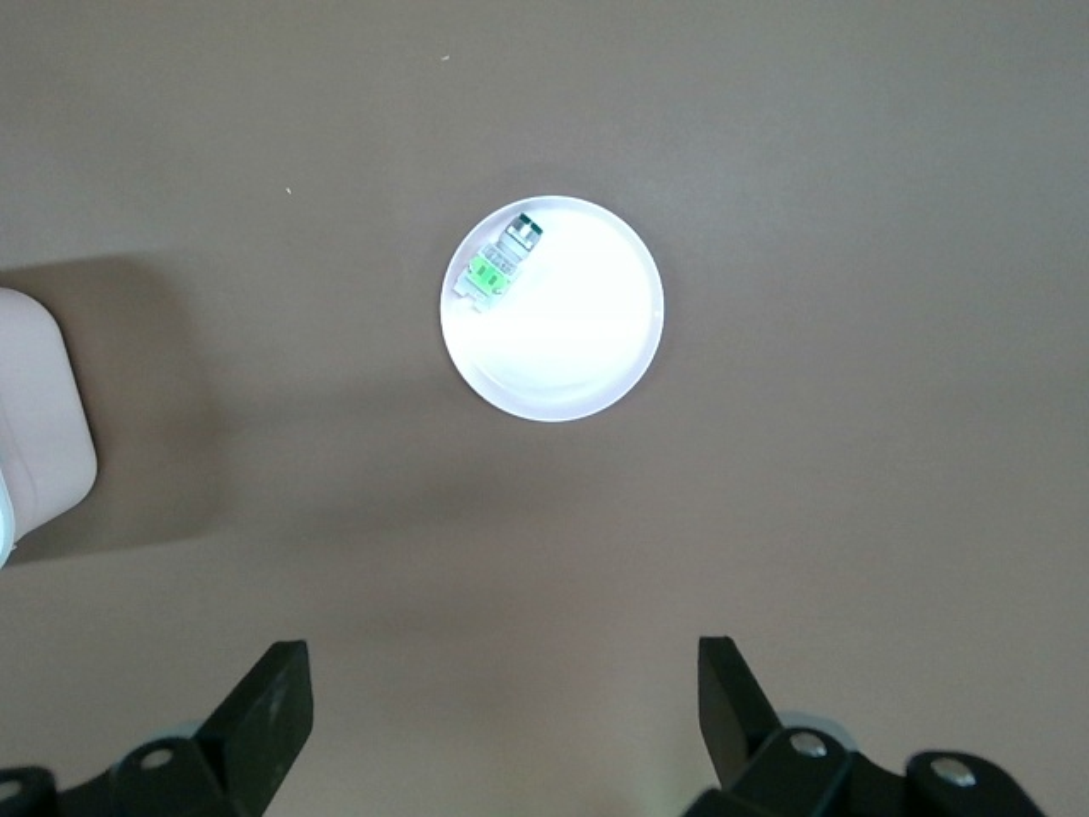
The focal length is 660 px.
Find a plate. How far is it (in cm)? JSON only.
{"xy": [565, 344], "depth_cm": 56.2}
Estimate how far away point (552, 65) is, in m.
0.52
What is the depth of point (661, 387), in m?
0.57
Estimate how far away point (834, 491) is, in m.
0.59
